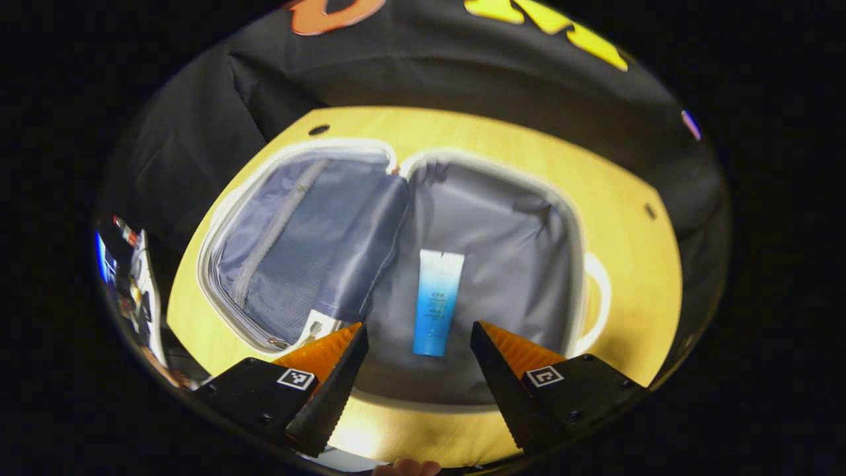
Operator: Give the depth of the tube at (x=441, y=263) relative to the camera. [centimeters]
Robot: Roughly 22.1 centimeters.
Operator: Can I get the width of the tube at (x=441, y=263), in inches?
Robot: Something like 1.5 inches.
